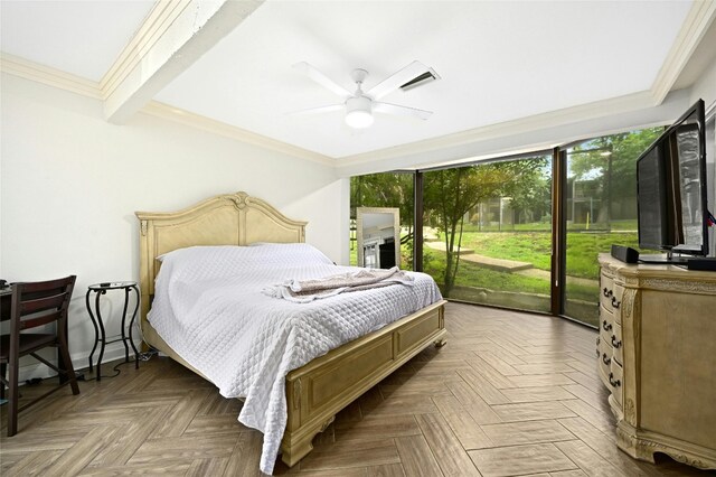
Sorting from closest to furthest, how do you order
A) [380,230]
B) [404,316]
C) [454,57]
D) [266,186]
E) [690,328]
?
[690,328]
[454,57]
[404,316]
[266,186]
[380,230]

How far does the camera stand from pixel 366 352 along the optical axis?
6.61ft

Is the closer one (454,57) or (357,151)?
(454,57)

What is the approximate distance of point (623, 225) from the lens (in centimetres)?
312

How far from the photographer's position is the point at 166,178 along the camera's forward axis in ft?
9.73

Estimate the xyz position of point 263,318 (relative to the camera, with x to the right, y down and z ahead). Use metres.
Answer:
(-0.53, 0.45, 1.67)

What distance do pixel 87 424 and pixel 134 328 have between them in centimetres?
112

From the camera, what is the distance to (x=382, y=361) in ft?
7.16

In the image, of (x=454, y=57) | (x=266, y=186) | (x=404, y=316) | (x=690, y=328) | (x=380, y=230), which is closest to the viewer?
(x=690, y=328)

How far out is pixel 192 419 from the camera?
1843 mm

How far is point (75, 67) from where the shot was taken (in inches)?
88.6

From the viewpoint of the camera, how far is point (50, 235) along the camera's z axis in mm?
2301

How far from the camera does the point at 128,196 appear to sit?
106 inches

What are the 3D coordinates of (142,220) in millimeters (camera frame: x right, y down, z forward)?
(-1981, -170, 2748)

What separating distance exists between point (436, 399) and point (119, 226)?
9.85 ft

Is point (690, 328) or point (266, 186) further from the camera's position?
point (266, 186)

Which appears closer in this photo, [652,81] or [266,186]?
[652,81]

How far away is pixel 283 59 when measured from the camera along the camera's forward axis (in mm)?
2100

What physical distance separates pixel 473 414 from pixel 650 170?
6.48 feet

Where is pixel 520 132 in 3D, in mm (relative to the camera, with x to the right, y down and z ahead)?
(1757, -1141, 3225)

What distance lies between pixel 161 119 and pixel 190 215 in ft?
3.16

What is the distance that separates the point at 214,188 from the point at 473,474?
3344 mm

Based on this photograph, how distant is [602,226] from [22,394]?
5358mm
